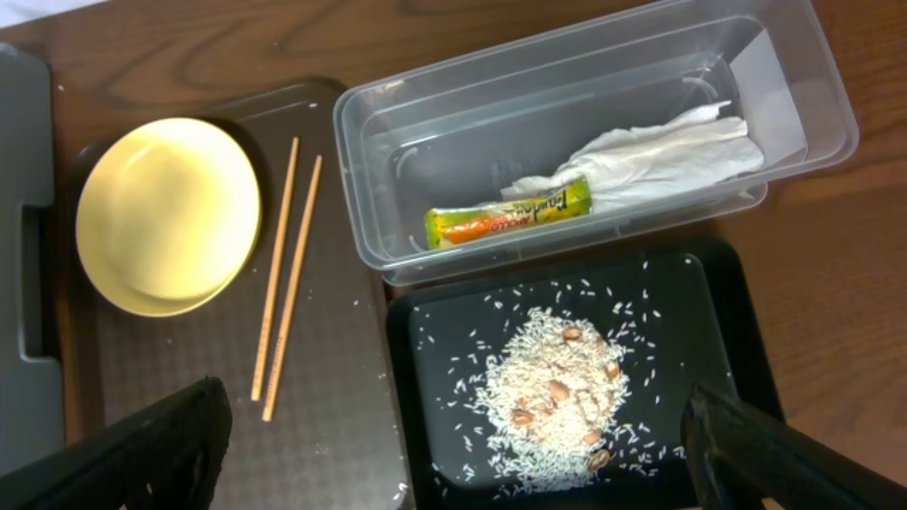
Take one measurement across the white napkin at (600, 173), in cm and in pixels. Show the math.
Real size ≈ 19.3 cm
Edge pixels: (505, 199), (746, 135)
Size in the image = √((746 - 505)² + (199 - 135)²) = 249 px
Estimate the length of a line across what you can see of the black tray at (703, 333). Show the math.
Real size ≈ 28.2 cm
Edge pixels: (403, 423), (766, 360)
Size in the image = √((766 - 403)² + (423 - 360)²) = 368 px
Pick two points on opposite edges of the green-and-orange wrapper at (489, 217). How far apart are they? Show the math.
Real size ≈ 13.1 cm
Edge pixels: (427, 230), (589, 197)
Size in the image = √((589 - 427)² + (230 - 197)²) = 165 px
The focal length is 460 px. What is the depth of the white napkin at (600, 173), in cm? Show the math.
Depth = focal length · real size / size in the image = 460 · 19.3 / 249 = 35.7 cm
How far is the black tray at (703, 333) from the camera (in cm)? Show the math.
Depth = focal length · real size / size in the image = 460 · 28.2 / 368 = 35.2 cm
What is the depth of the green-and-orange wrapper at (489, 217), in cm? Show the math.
Depth = focal length · real size / size in the image = 460 · 13.1 / 165 = 36.5 cm
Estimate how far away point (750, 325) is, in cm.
34.2
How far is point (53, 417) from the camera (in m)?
0.418
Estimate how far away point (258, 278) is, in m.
0.418
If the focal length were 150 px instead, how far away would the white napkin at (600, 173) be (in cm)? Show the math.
Depth = focal length · real size / size in the image = 150 · 19.3 / 249 = 11.6 cm
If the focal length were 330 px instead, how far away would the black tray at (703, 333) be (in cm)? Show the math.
Depth = focal length · real size / size in the image = 330 · 28.2 / 368 = 25.3 cm
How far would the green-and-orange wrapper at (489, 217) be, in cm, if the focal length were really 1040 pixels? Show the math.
Depth = focal length · real size / size in the image = 1040 · 13.1 / 165 = 82.6 cm
